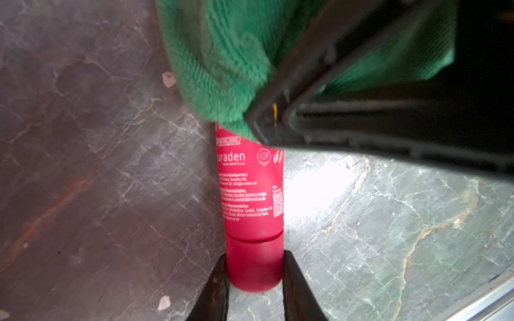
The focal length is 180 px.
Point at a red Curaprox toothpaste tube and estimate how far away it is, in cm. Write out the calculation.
Location: (250, 164)
Edges: (222, 208), (283, 207)
Span in pixels = √((283 - 222)² + (208 - 207)²) = 61 px
Physical span ≈ 2.8 cm
Distance = focal length × physical span / span in pixels = 180 × 2.8 / 61 = 8.3 cm
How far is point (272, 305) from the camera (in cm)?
11.2
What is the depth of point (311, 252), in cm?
11.2
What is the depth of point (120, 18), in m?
0.086
